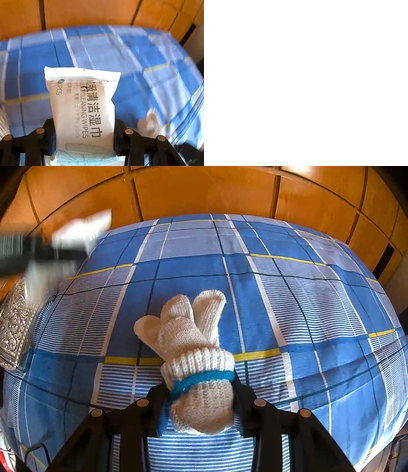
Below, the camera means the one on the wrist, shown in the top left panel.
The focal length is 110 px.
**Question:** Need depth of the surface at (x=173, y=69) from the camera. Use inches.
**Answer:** Around 14.0 in

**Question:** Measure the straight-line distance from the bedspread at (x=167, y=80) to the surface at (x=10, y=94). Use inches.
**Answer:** Around 16.4 in

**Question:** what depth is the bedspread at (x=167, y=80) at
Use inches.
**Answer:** Around 12.3 in

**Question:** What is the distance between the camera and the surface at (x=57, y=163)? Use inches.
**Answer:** Around 2.8 in

